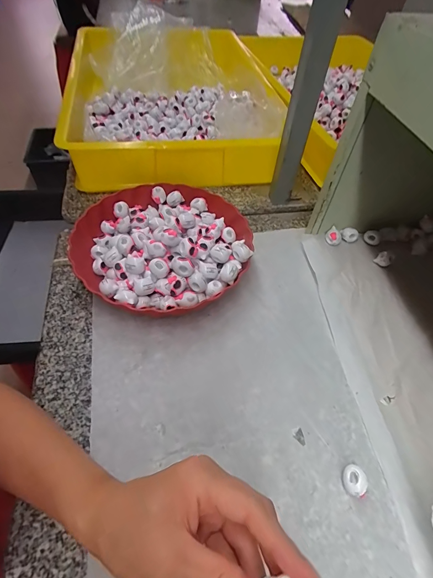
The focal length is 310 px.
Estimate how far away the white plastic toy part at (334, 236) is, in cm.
48.4
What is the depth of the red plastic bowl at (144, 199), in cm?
44.3
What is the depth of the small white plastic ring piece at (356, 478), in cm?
30.0
